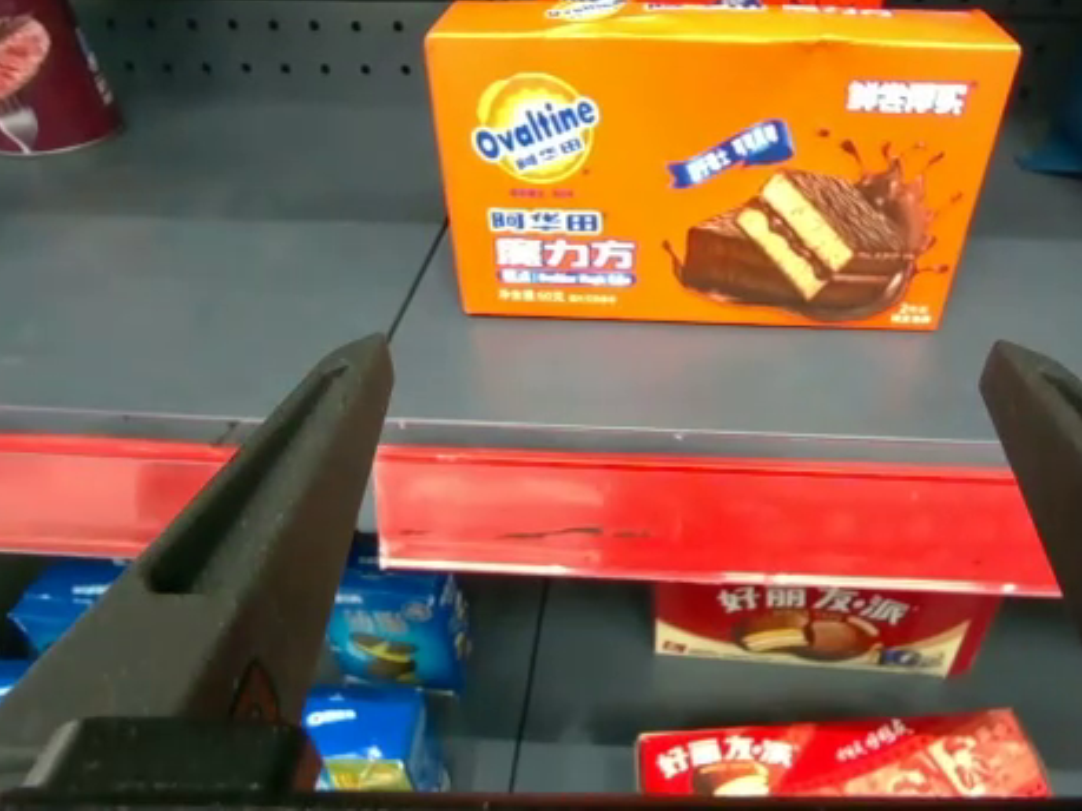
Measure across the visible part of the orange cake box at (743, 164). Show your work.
True size ~ 21.0 cm
Endpoints: (440, 154), (984, 172)
Size in pixels = sqrt((984 - 440)**2 + (172 - 154)**2) = 544 px
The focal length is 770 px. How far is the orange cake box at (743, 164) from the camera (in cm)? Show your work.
Depth = focal length * true size / size in pixels = 770 * 21.0 / 544 = 29.7 cm
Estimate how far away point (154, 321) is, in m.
0.33
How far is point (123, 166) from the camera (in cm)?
45.1
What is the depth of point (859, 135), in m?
0.29
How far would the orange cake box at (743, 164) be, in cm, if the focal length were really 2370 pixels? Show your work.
Depth = focal length * true size / size in pixels = 2370 * 21.0 / 544 = 91.5 cm
